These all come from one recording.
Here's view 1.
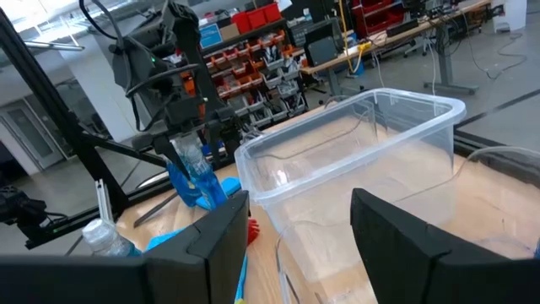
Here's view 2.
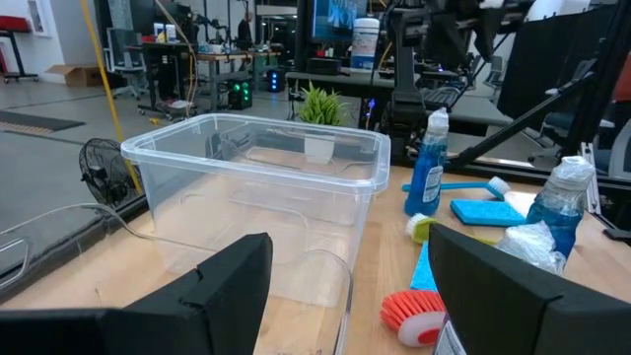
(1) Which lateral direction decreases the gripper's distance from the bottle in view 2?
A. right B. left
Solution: A
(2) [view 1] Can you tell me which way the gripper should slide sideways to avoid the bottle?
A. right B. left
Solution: A
